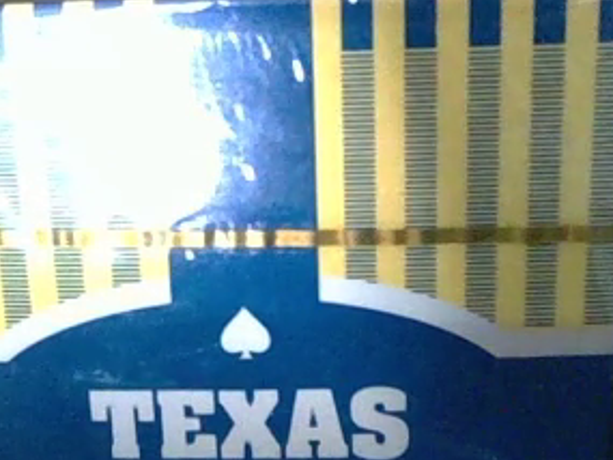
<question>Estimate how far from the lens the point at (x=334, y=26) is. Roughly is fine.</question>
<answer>Approx. 7 centimeters</answer>
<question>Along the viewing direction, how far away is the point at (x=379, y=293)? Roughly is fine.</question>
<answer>Approx. 7 centimeters</answer>
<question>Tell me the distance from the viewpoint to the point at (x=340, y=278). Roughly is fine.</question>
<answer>Approx. 7 centimeters</answer>
